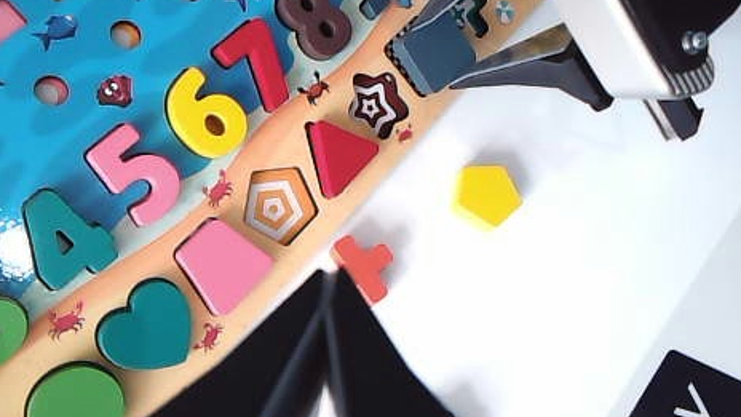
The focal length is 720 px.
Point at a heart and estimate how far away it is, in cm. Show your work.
Position in the image: (146, 325)
Edge pixels: (125, 306), (179, 362)
Apparent span = sqrt((179 - 125)^2 + (362 - 306)^2) = 78 px
Actual span: about 3.1 cm
Depth = focal length * actual span / apparent span = 720 * 3.1 / 78 = 28.6 cm
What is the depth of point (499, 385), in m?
0.34
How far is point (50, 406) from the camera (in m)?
0.27
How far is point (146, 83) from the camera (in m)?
0.31
